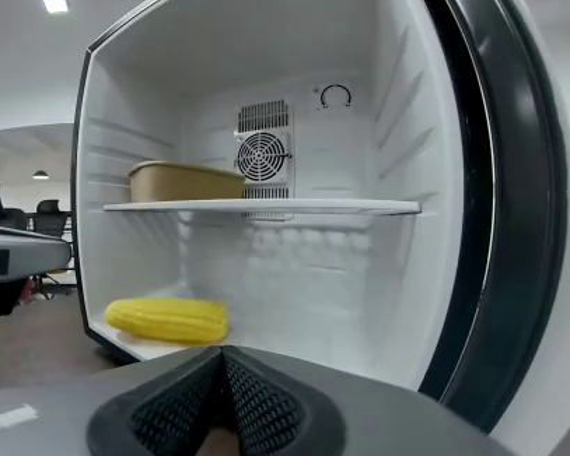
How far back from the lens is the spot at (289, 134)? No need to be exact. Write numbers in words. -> thirteen inches
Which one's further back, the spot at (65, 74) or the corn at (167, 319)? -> the spot at (65, 74)
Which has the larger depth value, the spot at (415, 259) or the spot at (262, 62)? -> the spot at (262, 62)
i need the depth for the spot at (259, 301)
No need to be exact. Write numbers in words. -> fourteen inches
